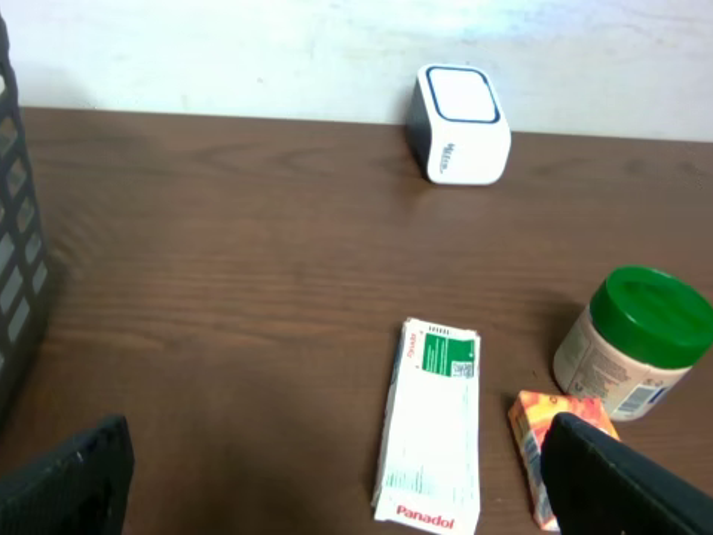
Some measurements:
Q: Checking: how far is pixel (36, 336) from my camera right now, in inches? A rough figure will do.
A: It's roughly 11 inches from the lens.
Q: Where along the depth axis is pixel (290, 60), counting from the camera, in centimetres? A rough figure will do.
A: Around 56 centimetres.
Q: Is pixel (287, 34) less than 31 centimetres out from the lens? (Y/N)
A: N
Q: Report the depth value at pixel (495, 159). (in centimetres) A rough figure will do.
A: Looks like 52 centimetres.
